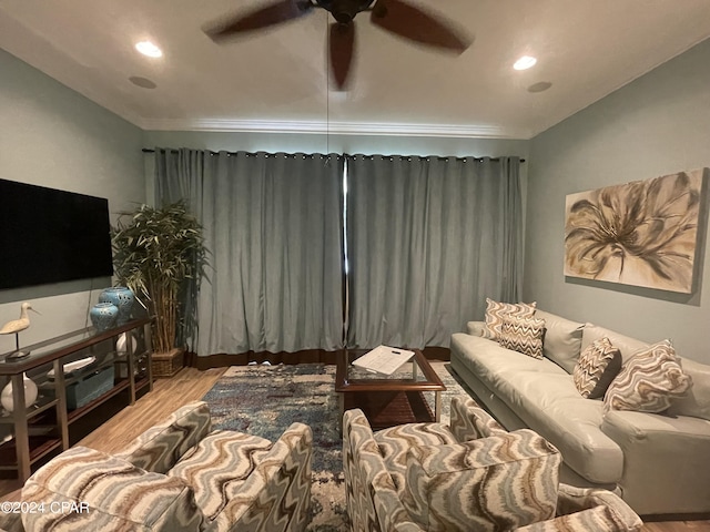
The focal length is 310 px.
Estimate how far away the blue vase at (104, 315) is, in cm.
246.9
